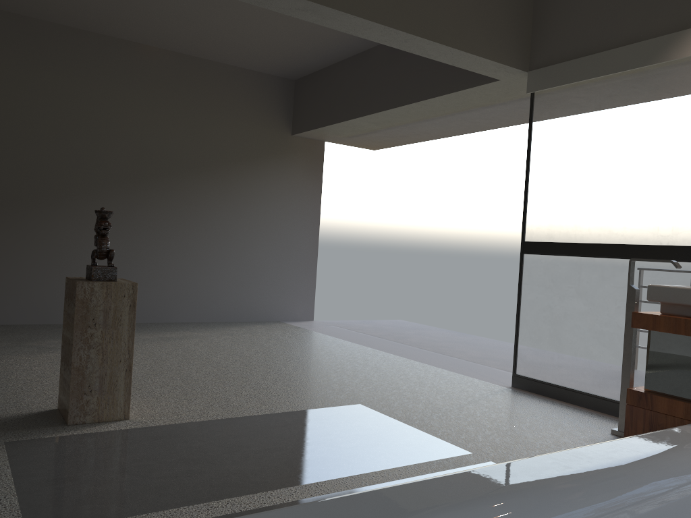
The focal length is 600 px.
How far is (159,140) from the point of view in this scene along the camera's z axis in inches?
258

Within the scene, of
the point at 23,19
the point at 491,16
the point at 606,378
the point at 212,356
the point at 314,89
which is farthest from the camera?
the point at 606,378

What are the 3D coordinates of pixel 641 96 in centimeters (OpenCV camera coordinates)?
(462, -245, 934)

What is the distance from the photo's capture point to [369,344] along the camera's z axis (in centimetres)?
600

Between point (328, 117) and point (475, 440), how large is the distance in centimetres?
447

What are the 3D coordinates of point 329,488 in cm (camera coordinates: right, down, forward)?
(-6, 92, 233)

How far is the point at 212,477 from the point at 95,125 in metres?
4.86

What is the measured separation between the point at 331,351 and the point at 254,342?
77cm

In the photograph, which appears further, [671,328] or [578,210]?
[578,210]

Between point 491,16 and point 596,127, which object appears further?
point 596,127

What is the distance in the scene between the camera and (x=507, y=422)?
3.45 m

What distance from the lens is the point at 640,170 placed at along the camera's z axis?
6073mm

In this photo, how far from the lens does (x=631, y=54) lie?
12.1 feet

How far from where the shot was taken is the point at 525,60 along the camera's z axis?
4.35 meters

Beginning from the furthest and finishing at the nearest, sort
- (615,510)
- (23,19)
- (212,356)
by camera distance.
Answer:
1. (23,19)
2. (212,356)
3. (615,510)

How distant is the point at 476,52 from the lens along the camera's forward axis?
13.4 feet

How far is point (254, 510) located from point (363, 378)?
2.36 metres

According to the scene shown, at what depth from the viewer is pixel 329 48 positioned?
20.3 feet

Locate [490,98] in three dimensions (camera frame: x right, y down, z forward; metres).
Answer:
(1.24, -1.33, 5.14)

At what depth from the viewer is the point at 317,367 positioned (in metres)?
4.68

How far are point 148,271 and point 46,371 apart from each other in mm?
2625

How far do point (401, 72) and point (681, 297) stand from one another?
347cm

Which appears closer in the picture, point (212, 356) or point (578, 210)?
point (212, 356)
